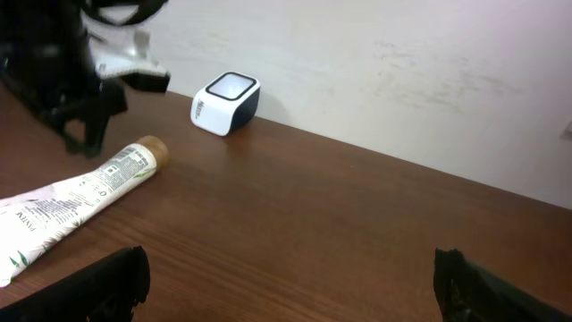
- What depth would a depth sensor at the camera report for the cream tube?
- 27.2 cm
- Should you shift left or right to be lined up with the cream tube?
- left
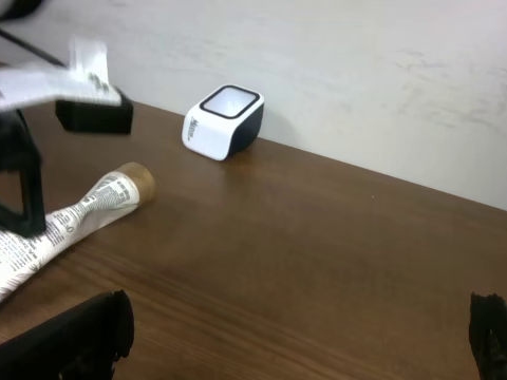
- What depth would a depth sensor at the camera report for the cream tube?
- 26.6 cm
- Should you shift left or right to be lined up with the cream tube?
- left
